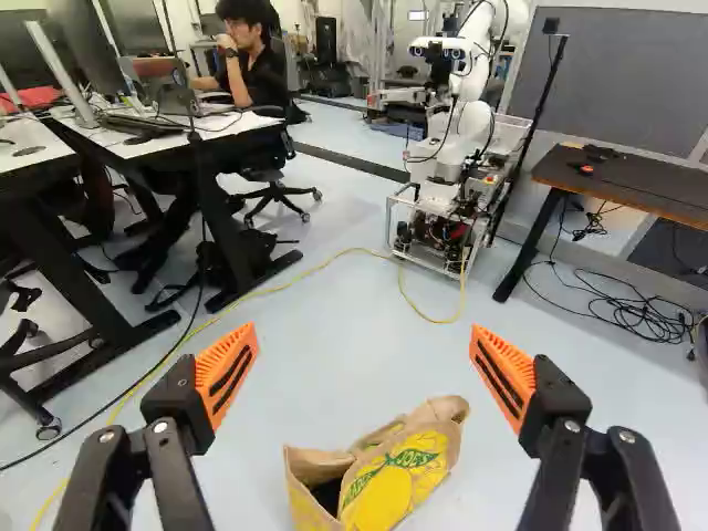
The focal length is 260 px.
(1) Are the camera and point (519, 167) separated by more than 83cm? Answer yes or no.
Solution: Yes.
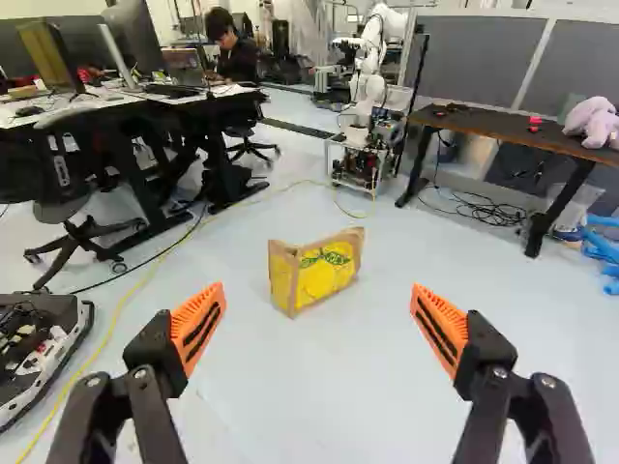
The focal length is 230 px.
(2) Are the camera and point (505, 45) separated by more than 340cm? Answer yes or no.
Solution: No.
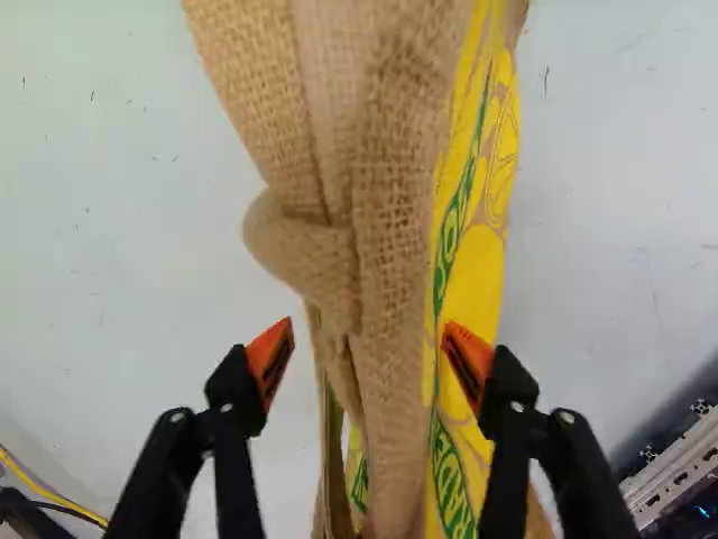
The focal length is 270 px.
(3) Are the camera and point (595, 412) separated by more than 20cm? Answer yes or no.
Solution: Yes.
